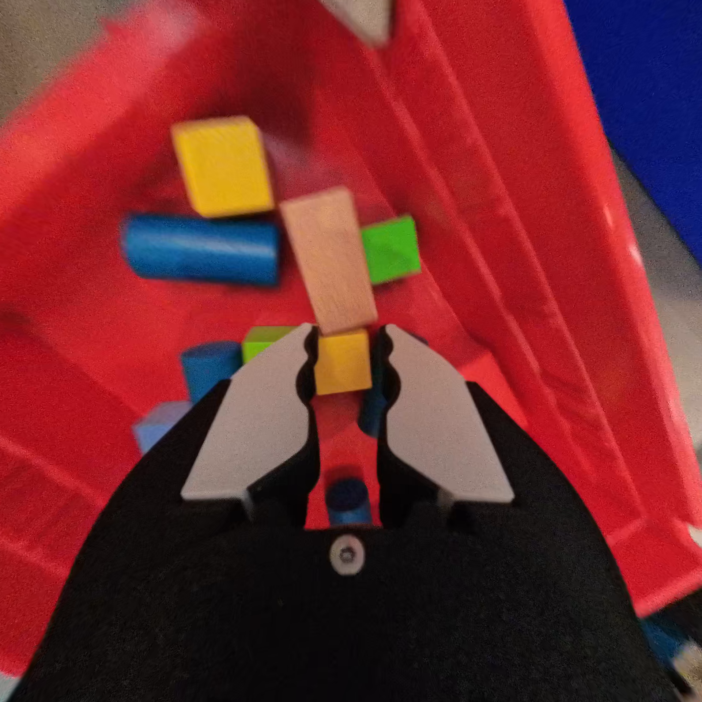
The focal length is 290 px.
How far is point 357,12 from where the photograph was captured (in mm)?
73

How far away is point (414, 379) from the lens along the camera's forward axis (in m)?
0.09

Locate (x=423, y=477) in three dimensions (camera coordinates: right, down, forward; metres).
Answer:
(0.016, 0.028, 0.065)

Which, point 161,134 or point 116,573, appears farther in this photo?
point 161,134

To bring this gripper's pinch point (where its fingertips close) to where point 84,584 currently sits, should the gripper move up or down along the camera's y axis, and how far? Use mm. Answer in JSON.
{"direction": "down", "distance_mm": 48}

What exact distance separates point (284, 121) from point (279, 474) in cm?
14.9

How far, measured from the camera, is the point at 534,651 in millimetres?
40

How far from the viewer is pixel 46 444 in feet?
0.42

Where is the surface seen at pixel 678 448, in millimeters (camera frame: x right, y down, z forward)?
(107, 32, 96)

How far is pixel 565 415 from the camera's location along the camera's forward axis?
5.64 inches

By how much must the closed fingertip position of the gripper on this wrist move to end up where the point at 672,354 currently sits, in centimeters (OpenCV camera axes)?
(23.1, 1.2, 6.8)

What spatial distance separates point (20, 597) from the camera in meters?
0.10

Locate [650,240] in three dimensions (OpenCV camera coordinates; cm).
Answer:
(18.1, -6.7, 17.8)

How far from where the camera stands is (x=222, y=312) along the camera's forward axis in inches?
6.38

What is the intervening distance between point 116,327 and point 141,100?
0.362 feet

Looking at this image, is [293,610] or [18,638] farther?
[18,638]

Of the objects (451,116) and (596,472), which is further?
(596,472)

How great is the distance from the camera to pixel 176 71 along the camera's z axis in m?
0.09

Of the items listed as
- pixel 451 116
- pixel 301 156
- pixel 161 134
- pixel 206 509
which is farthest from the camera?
pixel 301 156

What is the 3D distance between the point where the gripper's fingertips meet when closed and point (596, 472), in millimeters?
151

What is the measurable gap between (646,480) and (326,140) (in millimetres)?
205

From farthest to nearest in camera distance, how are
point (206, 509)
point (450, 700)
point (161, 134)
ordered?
point (161, 134) → point (206, 509) → point (450, 700)

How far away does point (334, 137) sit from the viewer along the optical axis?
139 mm

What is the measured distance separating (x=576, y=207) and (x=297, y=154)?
0.12 meters

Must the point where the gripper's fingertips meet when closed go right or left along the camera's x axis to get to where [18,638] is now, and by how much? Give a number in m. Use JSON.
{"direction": "left", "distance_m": 0.110}

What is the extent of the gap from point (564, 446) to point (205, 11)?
23.6 centimetres

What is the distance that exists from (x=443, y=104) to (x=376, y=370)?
11.1 cm
